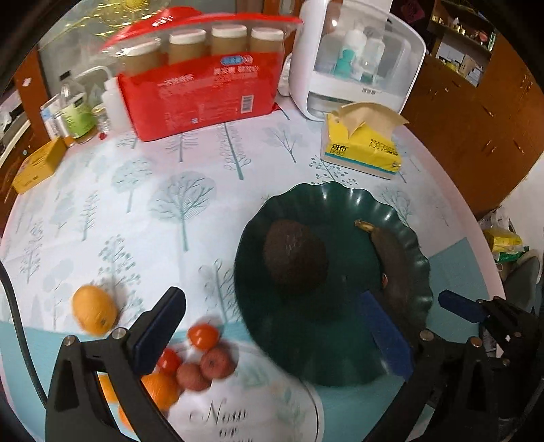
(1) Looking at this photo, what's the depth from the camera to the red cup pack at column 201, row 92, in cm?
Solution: 26.5 cm
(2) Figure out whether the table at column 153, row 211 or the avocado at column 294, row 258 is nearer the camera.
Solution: the avocado
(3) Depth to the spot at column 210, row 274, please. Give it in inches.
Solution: 8.2 in
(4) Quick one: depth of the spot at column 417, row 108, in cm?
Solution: 125.5 cm
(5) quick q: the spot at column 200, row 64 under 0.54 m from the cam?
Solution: yes
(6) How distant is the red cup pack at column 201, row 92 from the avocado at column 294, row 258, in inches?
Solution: 11.4 in
